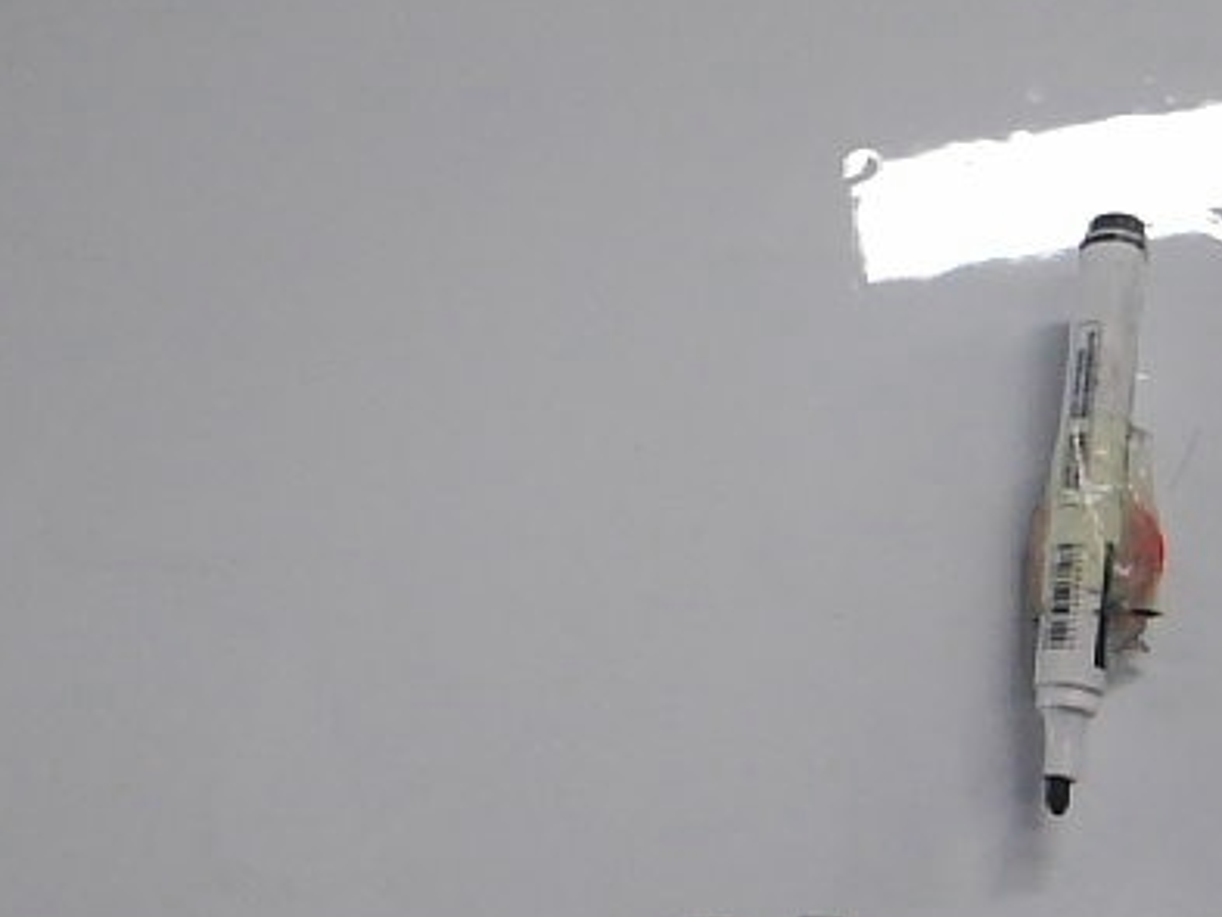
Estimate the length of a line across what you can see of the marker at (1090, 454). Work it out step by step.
Actual size ≈ 13.3 cm
Edges: (1065, 810), (1107, 215)
Apparent size = √((1107 - 1065)² + (810 - 215)²) = 596 px
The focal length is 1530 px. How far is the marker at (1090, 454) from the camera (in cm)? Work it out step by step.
Distance = focal length × actual size / apparent size = 1530 × 13.3 / 596 = 34.1 cm
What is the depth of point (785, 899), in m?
0.324
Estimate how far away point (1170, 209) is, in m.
0.376
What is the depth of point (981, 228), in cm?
37.5
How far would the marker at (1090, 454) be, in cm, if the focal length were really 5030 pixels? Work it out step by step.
Distance = focal length × actual size / apparent size = 5030 × 13.3 / 596 = 112.2 cm
